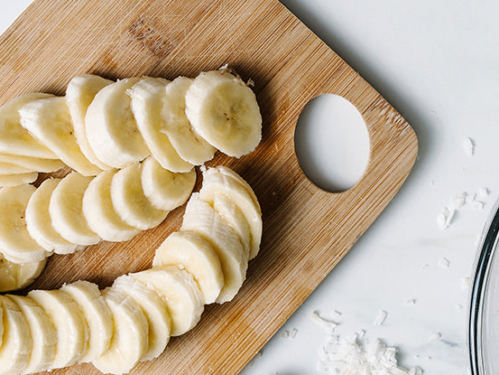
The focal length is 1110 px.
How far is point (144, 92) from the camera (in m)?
0.424
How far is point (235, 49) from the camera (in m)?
0.439
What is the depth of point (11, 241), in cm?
43.1
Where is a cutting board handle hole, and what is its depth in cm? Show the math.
Location: (332, 143)
Edge pixels: (324, 93), (339, 192)
Span in pixels = √((339 - 324)² + (192 - 93)²) = 100 px
True span ≈ 4.1 cm
Distance = focal length × true span / span in pixels = 1110 × 4.1 / 100 = 45.5 cm
